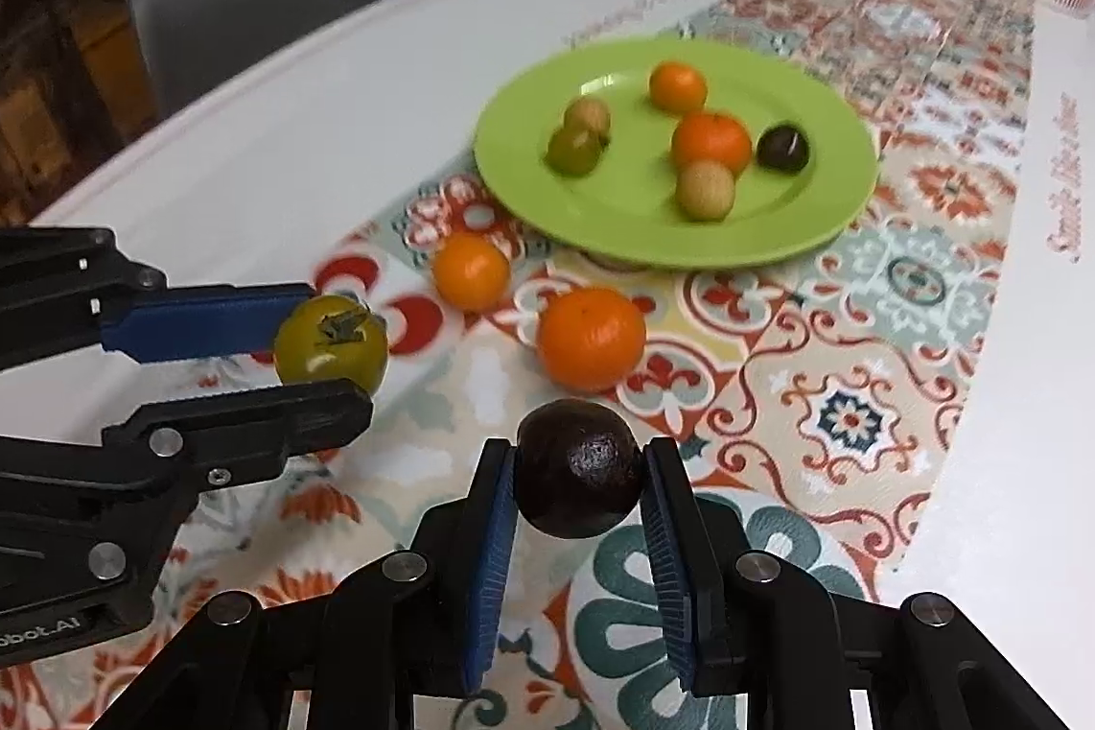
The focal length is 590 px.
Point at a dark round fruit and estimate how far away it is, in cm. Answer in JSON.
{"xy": [578, 477], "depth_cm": 11.1}
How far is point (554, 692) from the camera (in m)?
0.15
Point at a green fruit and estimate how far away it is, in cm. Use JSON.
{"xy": [572, 153], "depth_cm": 29.2}
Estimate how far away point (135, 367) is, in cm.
24.1
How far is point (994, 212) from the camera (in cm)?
28.3
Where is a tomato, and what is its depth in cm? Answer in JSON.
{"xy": [333, 339], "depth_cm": 12.6}
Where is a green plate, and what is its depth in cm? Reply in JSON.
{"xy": [620, 213], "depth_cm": 27.7}
